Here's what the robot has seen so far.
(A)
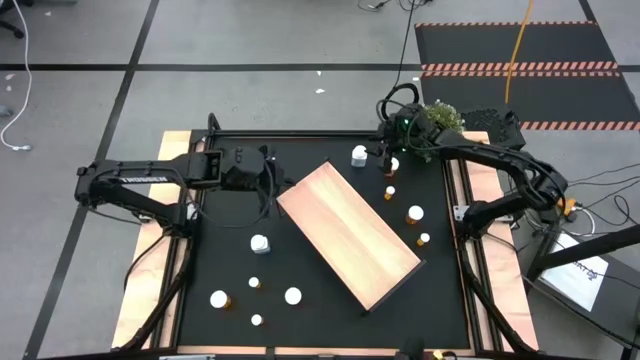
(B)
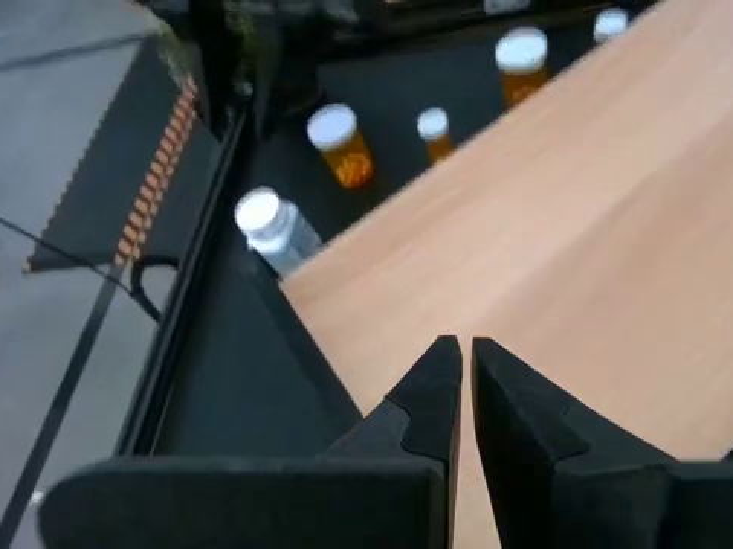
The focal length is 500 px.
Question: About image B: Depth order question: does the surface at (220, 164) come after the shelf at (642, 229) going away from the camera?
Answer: yes

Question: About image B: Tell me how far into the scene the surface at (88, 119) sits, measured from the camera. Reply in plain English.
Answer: Roughly 241.8 cm from the viewpoint.

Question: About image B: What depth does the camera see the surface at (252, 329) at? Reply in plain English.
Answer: The depth is 45.4 cm.

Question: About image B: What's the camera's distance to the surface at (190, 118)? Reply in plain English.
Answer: It's about 213.5 cm away.

